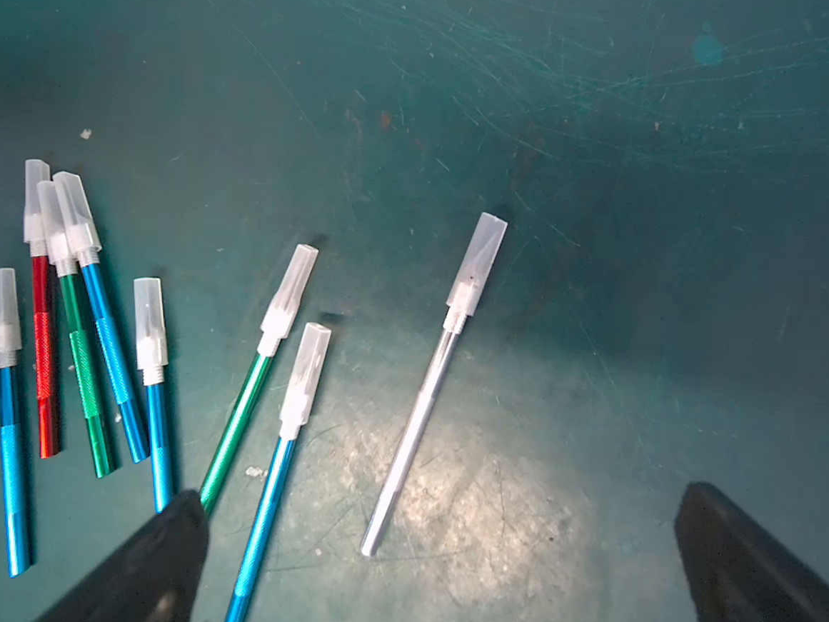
remaining end effector advance to the whitish knife at pixel (418, 418), in centimetres? No need to be exact.
9 cm
Which direction, left or right, aligns the end effector with the red knife at pixel (45, 368)?
left
How far away does the red knife at pixel (45, 368) sit from the point where this was shot, in centimetres? No need to be exact.
24 cm
How much approach distance remains between the fingertips and the translucent whitish protective cap at pixel (5, 311), in centimetres? No need to be exact.
14 cm
